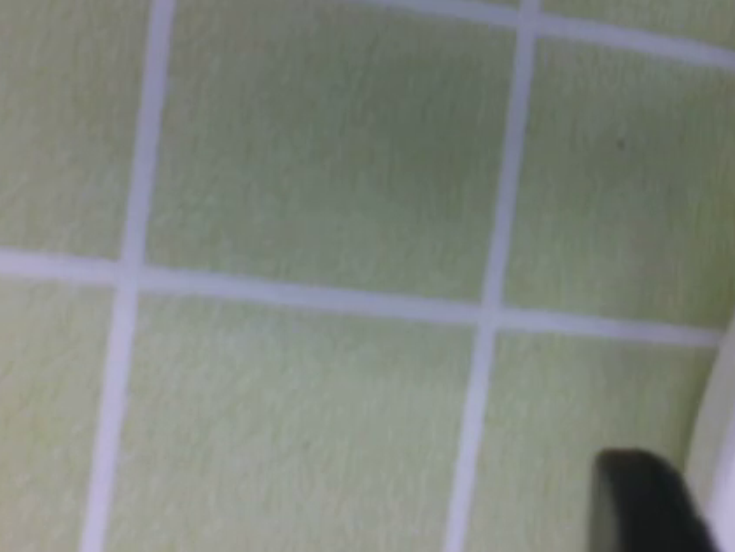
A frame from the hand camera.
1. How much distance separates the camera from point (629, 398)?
Roughly 0.151 m.
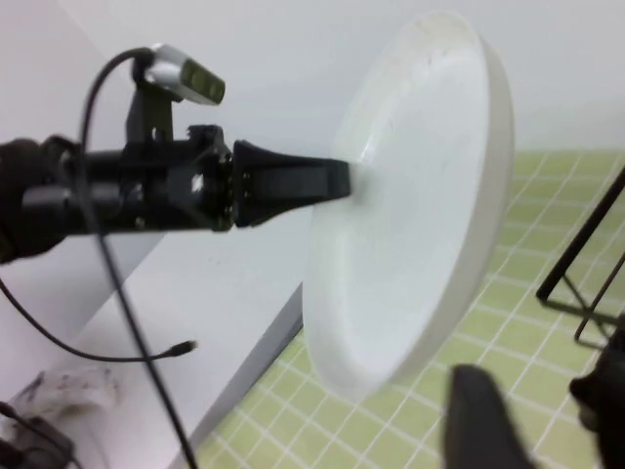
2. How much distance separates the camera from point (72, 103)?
Roughly 1.300 m.
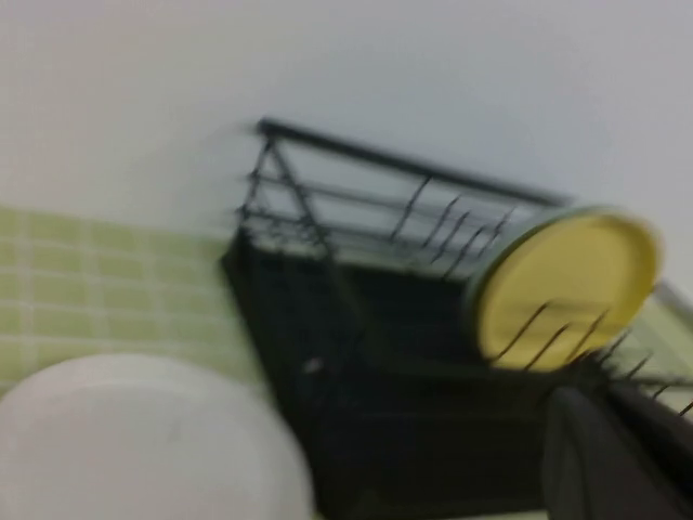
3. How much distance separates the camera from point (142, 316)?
Roughly 0.484 m.
